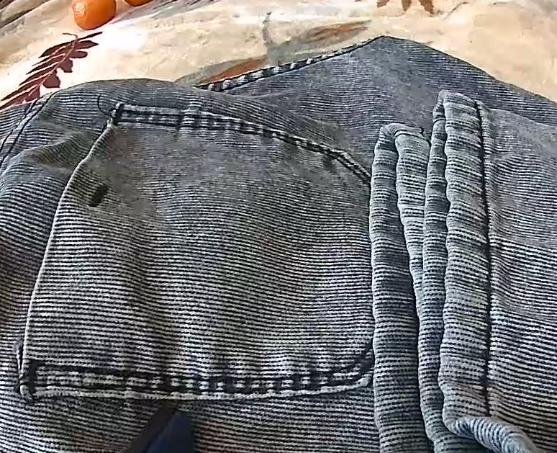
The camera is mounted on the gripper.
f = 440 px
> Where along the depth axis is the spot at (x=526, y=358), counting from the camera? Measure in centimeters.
9.8 centimetres.
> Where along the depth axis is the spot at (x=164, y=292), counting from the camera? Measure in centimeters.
11.6 centimetres.
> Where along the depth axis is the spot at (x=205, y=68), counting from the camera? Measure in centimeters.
25.2 centimetres.
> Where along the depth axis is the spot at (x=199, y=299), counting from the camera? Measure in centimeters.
11.7 centimetres.
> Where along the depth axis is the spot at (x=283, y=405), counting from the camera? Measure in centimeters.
10.5 centimetres.
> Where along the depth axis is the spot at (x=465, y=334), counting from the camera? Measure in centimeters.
10.4 centimetres.
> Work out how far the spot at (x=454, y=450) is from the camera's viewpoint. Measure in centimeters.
8.6 centimetres.
